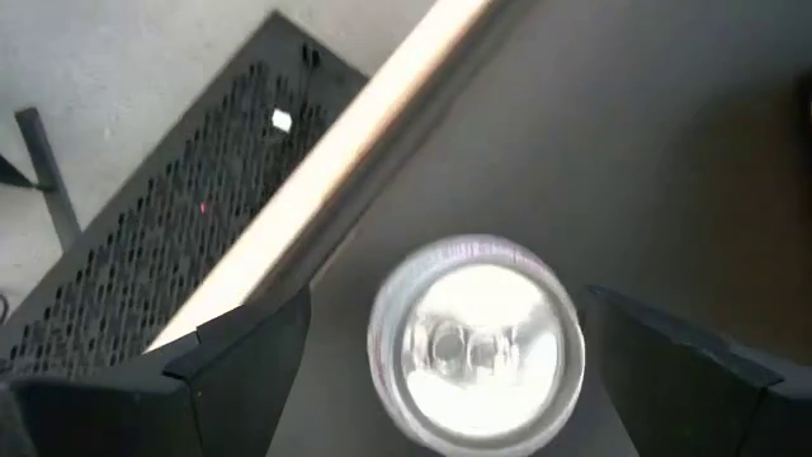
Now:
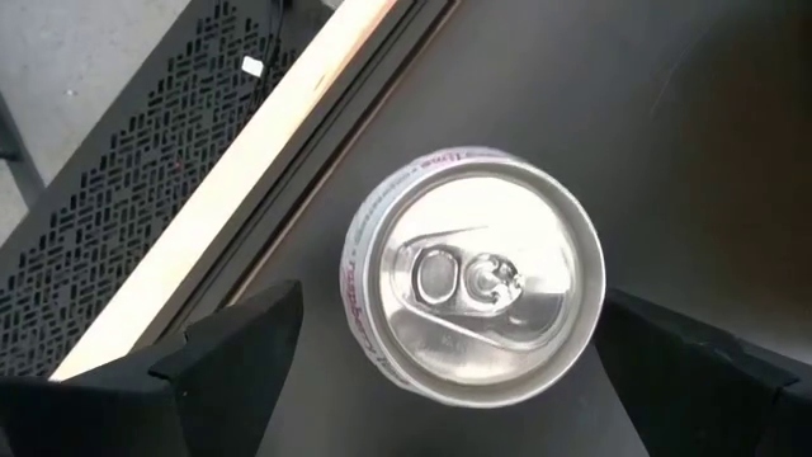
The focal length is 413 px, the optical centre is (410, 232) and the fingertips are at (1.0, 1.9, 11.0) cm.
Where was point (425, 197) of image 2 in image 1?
[440, 283]
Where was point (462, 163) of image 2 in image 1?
[475, 253]
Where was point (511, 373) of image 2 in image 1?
[512, 429]
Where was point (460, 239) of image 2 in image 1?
[467, 317]
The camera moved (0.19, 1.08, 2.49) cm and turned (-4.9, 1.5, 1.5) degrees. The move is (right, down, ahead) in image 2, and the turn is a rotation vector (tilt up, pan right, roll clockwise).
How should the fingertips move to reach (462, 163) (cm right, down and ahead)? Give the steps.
Same point in image 1: (475, 253)
Lens distortion: small
Corrected for the turn = (475, 253) rotated by (4.9, -1.5, -1.5) degrees = (464, 216)
Parallax in y = 216 - 163 = 53 px
Pixels from centre = 216 - 232 = -16 px
Depth = (focal length * move down - pixels from centre * move ahead) / parallax = (413 * 1.08 - (-16) * 2.49) / 53 = (446.04 - (-39.84)) / 53 = 485.88 / 53 = 9.2 cm
Right of the camera = (x - centre x) * depth / focal length = (462 - 410) * 9.2 / 413 = 1.2 cm
Down from the camera = (y - centre y) * depth / focal length = (163 - 232) * 9.2 / 413 = -1.5 cm
Offset = (right, down, depth) - fingertips = (1.2, -1.5, 9.2) - (1.0, 1.9, 11.0) = (0.2, -3.4, -1.8) cm
If I closed now, would that point be between the fingertips? no
